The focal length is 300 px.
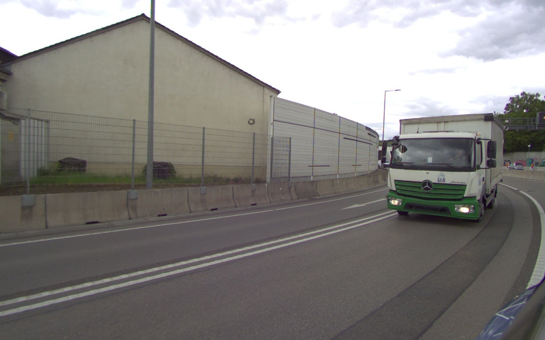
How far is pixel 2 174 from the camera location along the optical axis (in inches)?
385

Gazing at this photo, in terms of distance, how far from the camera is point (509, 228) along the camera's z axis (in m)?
7.59

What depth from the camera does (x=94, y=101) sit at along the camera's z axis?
15.7 metres

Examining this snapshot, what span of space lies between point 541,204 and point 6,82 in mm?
24433

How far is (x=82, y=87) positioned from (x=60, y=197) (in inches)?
400

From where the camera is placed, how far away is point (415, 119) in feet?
33.8

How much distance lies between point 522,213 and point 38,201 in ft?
45.7

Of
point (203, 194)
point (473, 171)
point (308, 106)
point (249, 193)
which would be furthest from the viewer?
point (308, 106)

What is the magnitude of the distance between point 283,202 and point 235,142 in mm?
5526

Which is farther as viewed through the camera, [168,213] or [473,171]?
[168,213]

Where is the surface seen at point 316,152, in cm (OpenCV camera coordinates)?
(265, -102, 1868)

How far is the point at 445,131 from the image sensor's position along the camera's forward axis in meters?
8.55

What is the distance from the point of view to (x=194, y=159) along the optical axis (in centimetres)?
1687

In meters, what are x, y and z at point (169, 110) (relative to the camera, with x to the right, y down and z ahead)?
(-5.65, -3.16, 16.47)

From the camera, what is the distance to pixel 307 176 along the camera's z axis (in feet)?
59.2

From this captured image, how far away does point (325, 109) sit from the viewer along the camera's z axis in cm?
1946

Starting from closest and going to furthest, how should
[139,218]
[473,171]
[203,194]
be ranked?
[473,171] < [139,218] < [203,194]

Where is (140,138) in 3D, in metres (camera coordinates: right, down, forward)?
(-7.13, -1.61, 16.12)

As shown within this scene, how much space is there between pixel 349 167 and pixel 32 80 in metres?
20.5

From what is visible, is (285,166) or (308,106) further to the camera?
(308,106)

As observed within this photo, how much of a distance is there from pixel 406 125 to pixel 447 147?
1491 mm

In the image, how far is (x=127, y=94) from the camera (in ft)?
52.4
